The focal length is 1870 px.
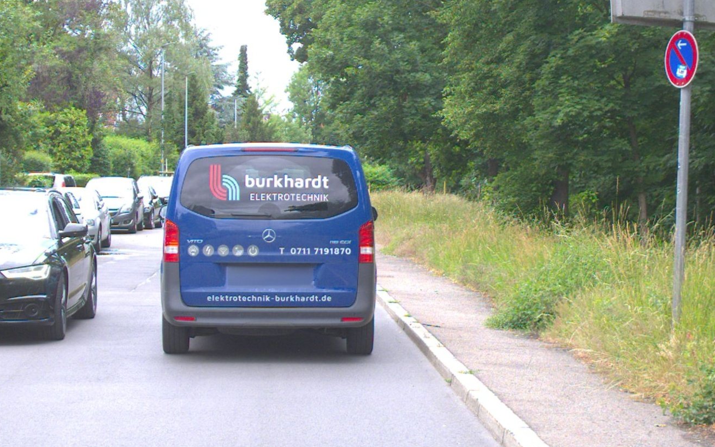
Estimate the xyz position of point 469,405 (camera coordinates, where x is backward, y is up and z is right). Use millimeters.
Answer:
(-13175, -1266, 784)

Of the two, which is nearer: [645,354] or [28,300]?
[645,354]

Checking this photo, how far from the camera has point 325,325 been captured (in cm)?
1529

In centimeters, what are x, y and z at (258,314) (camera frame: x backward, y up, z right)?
(-1520, -73, -80)

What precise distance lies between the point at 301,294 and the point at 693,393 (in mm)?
3878

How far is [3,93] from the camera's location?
1532 inches

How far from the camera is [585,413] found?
12.1 meters

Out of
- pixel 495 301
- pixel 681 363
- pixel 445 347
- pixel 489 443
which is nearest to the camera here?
pixel 489 443

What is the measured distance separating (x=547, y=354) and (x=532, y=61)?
2097 cm

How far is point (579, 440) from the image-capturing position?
10780 mm

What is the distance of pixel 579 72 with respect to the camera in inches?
1416

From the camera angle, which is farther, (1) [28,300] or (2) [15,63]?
(2) [15,63]

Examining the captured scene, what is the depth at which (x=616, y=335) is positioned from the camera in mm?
14897

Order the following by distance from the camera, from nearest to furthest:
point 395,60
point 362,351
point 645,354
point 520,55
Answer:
1. point 645,354
2. point 362,351
3. point 520,55
4. point 395,60

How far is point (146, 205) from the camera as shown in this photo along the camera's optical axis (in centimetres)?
5366

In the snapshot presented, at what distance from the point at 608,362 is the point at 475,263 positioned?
12733 millimetres

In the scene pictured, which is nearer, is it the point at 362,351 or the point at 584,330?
the point at 362,351

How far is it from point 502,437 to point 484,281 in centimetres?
1486

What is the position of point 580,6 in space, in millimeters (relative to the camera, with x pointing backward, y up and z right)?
(-36841, 4231, 4384)

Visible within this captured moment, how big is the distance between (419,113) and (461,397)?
41093 mm

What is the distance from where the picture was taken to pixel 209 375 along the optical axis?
1504 centimetres

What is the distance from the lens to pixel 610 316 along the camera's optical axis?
1634 cm

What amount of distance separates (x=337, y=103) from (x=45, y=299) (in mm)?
38533
